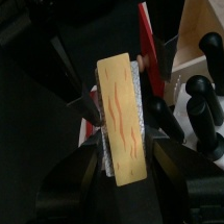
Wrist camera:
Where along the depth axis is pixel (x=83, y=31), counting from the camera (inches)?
Close to 14.9 inches.
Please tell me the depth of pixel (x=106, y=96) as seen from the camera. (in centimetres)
Close to 11.4 centimetres.
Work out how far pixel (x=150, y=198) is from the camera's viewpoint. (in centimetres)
Pixel (x=150, y=198) sits about 23.8 centimetres away.
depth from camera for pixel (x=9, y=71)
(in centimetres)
It's roughly 37.0 centimetres from the lens.
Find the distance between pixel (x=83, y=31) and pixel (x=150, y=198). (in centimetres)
Around 29.8 centimetres.
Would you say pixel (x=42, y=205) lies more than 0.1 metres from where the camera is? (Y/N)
N
